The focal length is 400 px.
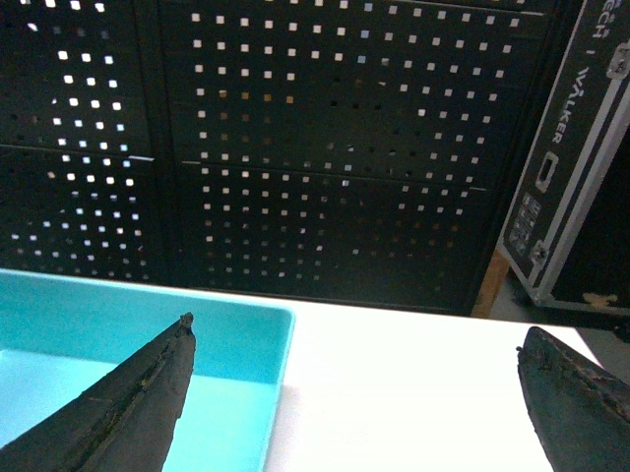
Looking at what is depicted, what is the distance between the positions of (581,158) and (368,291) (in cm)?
93.5

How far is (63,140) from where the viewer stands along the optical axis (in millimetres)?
698

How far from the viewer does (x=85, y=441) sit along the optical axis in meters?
0.06

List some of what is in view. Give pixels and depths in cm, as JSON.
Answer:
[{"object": "black flight case", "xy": [575, 167], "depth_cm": 129.9}]

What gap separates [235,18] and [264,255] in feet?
1.40

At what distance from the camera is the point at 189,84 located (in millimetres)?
642

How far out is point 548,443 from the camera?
8.9cm

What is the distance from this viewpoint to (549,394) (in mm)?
88

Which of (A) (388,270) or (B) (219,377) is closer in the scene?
(B) (219,377)

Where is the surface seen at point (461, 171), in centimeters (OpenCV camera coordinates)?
(25.3, -13.2, 71.4)

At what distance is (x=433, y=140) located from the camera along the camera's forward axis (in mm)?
685

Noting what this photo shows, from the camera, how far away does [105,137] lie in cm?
69.3

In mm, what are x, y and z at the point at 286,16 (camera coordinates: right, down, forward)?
(-52, -344, 589)

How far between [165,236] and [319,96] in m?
0.41

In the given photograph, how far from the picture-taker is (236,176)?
2.377 ft

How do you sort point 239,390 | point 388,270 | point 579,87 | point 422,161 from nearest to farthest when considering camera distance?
point 239,390 → point 422,161 → point 388,270 → point 579,87

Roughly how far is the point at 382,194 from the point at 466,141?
17.1cm

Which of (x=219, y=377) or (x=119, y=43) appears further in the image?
(x=119, y=43)
